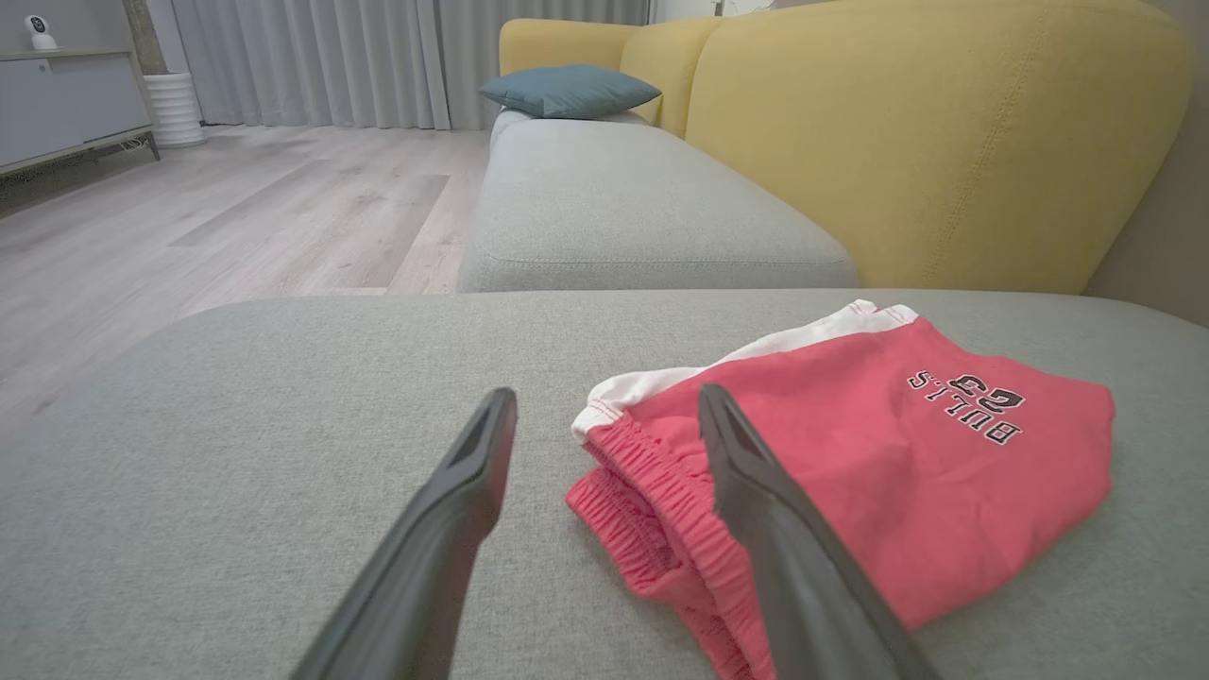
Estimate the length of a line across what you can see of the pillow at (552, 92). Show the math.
True size ≈ 65.0 cm
Edges: (481, 92), (660, 92)
Size in the image = 660 - 481 = 179 px
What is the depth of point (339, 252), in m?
1.375
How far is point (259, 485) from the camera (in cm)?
21.4
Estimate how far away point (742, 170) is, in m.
1.089
